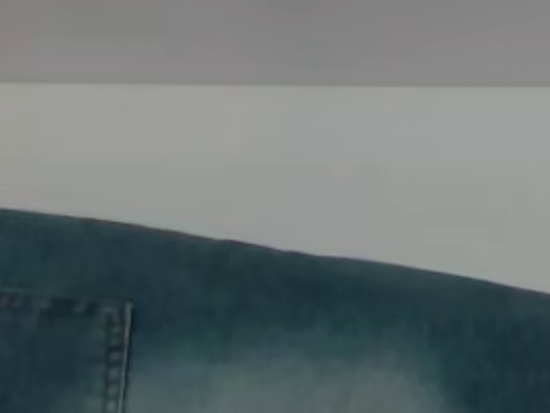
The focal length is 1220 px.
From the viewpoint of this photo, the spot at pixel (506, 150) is 0.504 metres away.
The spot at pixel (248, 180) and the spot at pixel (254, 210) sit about 0.021 metres from each other.
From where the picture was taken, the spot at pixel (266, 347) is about 0.454 metres away.
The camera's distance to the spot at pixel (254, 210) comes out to 0.523 metres.
